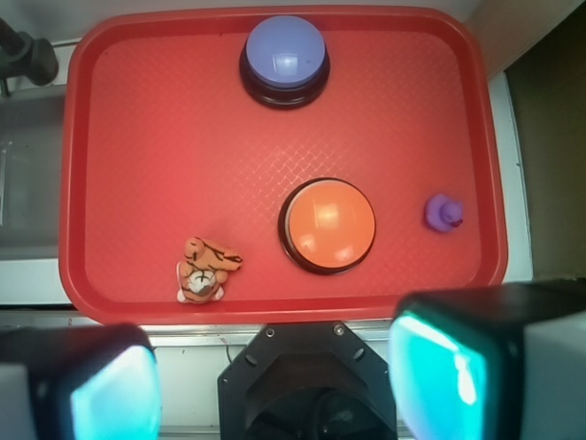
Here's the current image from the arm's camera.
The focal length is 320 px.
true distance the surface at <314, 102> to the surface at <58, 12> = 11.0 in.
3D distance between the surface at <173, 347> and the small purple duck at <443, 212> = 11.1 in.
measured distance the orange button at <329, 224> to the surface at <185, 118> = 6.8 in.
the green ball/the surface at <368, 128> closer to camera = Not in frame.
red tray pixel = <160, 138>
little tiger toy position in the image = <206, 269>
